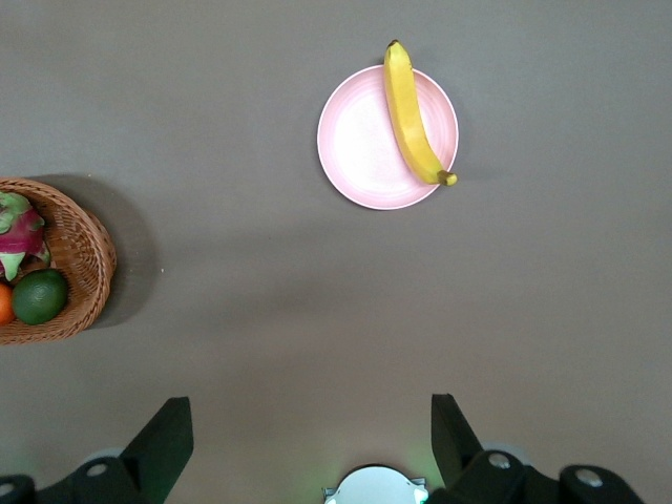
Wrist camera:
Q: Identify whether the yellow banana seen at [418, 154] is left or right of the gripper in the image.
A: right
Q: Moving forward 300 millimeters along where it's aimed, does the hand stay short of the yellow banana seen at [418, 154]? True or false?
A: true
